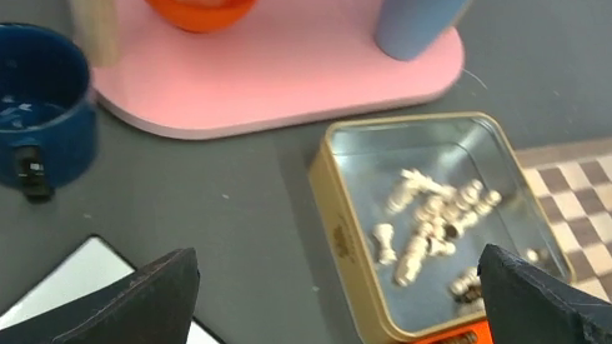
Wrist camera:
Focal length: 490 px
Operator: After a pan to centre the dark blue mug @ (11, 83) that goes twice as far as needed, on which side of centre does the dark blue mug end up, right or left?
Robot: Right
Operator: A puck slides from the dark blue mug horizontally toward the left border of the image. Will it go over the image's central vertical line?
Robot: No
